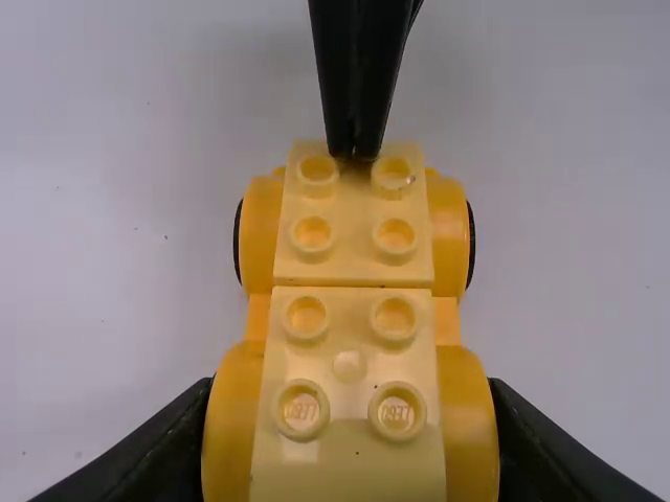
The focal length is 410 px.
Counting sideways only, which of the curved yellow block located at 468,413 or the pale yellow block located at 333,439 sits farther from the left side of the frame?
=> the curved yellow block
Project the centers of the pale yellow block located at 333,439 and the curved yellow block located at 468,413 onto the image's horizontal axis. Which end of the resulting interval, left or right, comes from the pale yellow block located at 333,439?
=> left
